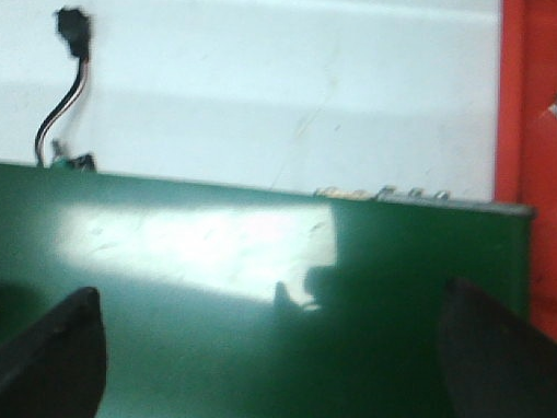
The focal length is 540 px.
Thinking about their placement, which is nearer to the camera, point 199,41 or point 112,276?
point 112,276

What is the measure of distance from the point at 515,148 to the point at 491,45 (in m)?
0.086

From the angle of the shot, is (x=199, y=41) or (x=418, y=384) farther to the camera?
(x=199, y=41)

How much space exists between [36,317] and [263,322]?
0.406ft

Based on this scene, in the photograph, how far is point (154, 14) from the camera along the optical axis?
1.271 feet

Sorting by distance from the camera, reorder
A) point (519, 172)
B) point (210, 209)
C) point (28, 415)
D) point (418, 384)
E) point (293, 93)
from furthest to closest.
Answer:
point (293, 93) > point (519, 172) > point (210, 209) > point (418, 384) > point (28, 415)

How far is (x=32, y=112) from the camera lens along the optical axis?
383 millimetres

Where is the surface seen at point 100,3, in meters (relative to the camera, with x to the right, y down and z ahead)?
(-0.133, -0.153, 0.393)

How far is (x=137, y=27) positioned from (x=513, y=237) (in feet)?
0.945

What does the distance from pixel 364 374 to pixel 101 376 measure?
189 millimetres

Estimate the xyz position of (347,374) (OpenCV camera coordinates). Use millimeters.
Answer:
(34, 82, 275)

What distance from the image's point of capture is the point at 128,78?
38.1 cm

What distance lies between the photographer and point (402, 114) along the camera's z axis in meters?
0.356

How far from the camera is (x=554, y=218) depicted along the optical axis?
0.334 meters

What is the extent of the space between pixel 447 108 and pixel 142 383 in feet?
0.815

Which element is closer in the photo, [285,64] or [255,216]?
[255,216]

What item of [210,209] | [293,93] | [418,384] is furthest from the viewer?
[293,93]

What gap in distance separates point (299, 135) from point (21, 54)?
216 mm

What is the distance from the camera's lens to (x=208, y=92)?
0.373 metres

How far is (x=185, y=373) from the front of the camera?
0.931 feet

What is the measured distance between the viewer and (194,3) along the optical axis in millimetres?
386

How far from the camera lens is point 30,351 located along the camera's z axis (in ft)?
0.282

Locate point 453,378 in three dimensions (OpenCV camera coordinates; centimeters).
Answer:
(3.4, 3.3, 11.0)
